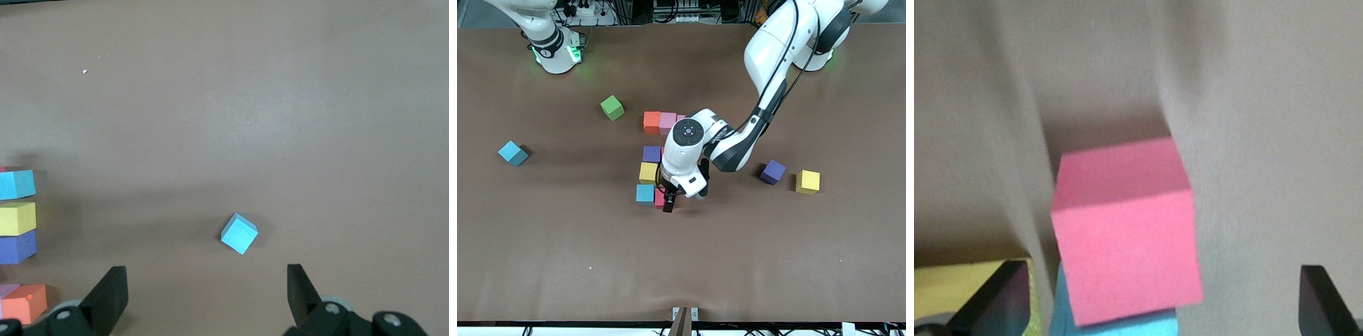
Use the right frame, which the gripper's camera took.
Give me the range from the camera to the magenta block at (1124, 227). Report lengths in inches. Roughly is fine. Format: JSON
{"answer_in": 7}

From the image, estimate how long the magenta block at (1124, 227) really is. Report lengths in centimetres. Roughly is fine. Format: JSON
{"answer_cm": 8}

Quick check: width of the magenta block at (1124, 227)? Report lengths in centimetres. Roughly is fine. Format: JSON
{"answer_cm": 5}

